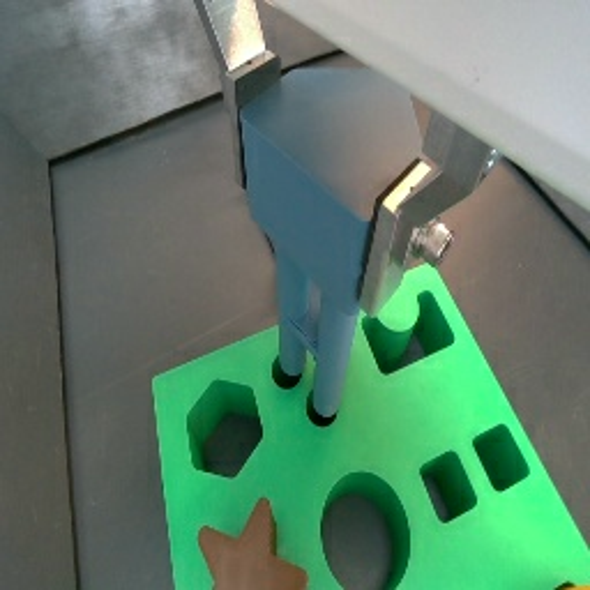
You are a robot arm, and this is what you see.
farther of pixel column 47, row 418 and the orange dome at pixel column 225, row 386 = not found
3D dist the board at pixel column 531, row 519 to pixel column 510, row 220 = 248 mm
